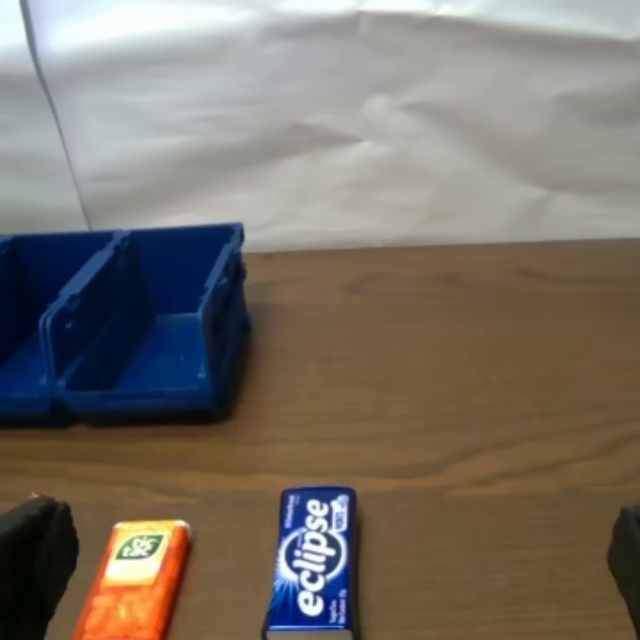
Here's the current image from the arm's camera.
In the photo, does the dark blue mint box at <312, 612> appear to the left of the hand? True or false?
true
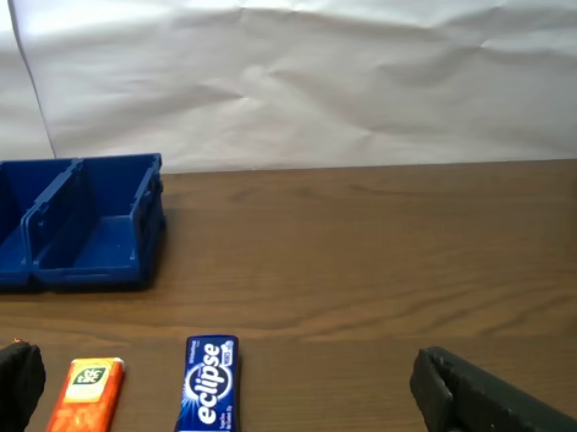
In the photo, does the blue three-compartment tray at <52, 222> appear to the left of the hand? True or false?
true
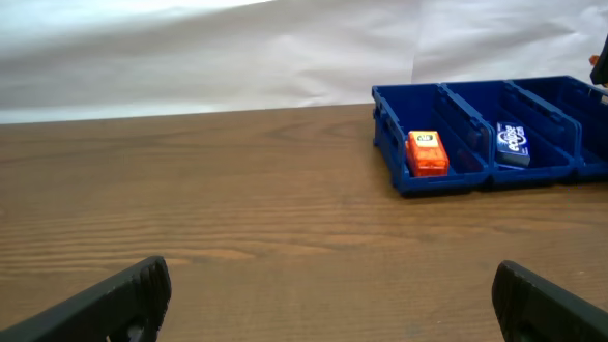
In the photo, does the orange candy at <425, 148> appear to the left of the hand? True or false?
false
